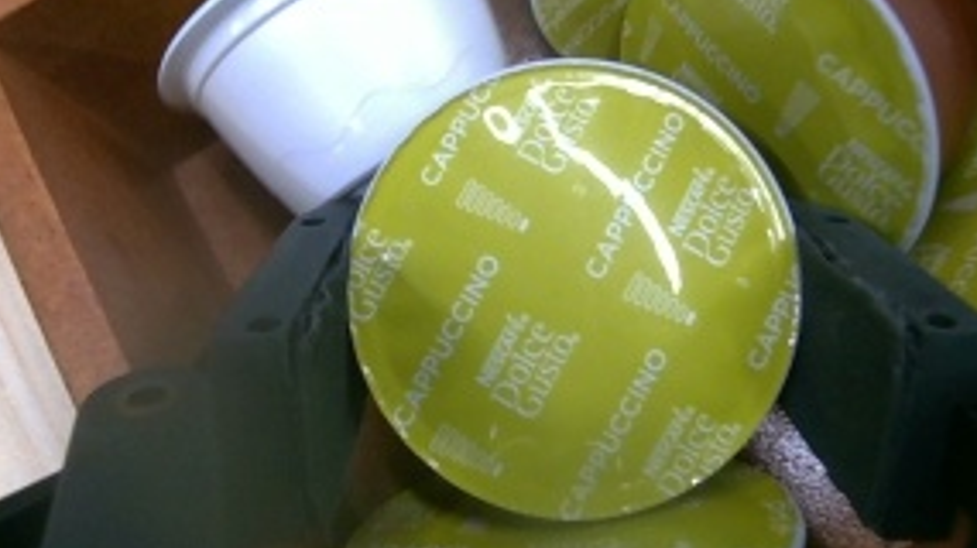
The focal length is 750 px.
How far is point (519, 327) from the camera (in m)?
0.08
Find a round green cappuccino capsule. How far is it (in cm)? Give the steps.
Pixel: (577, 285)
Endpoints: (574, 63), (574, 518)
Apparent span = 518 - 63 = 455 px
Physical span ≈ 4.8 cm
Distance from the camera = focal length · physical span / apparent span = 750 · 4.8 / 455 = 7.9 cm
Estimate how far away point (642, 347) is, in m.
0.08
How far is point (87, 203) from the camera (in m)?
0.09
